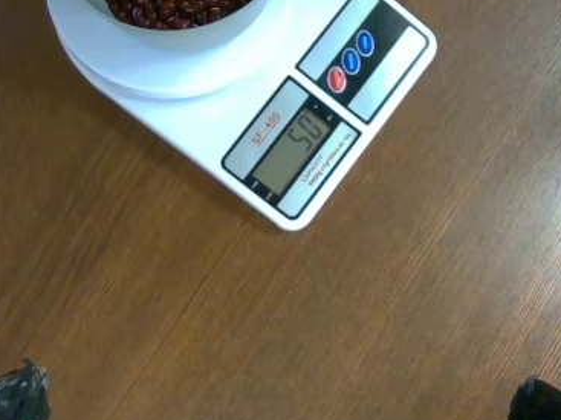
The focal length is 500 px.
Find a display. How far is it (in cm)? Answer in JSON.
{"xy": [308, 132], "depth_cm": 29.4}
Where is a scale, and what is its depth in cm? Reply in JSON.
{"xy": [271, 104], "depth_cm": 29.2}
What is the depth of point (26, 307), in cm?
29.8
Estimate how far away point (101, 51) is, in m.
0.265
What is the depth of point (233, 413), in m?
0.292
